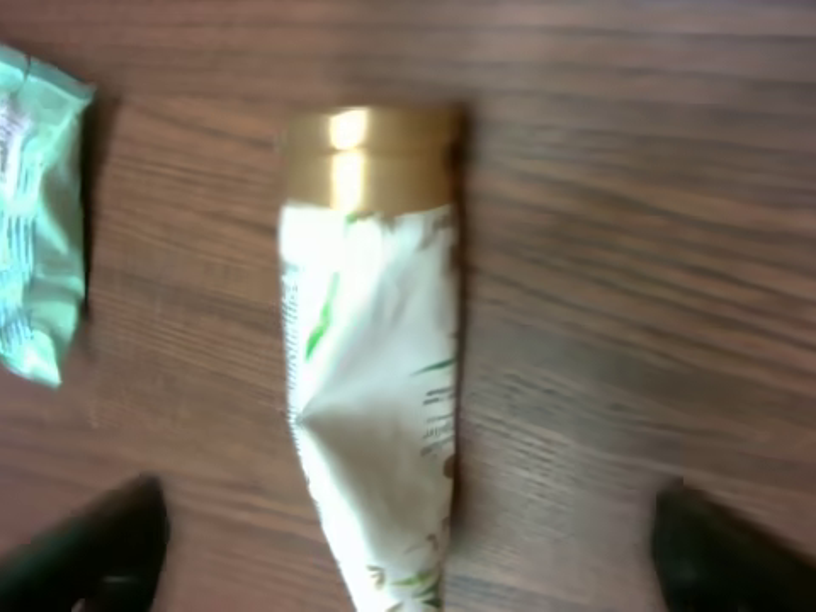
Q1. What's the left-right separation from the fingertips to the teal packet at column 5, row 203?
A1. left: 14.7 centimetres

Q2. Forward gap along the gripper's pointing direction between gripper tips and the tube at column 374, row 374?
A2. 7.6 centimetres

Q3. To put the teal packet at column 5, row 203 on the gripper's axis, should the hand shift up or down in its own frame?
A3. up

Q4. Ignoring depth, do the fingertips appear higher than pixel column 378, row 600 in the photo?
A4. yes

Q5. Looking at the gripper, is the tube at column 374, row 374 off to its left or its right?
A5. left

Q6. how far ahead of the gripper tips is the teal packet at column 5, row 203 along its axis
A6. 12.3 centimetres

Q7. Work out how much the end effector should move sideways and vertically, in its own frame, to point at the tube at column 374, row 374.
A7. left: 1.0 centimetres, then down: 2.1 centimetres

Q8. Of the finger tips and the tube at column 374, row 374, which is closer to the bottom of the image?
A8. the finger tips

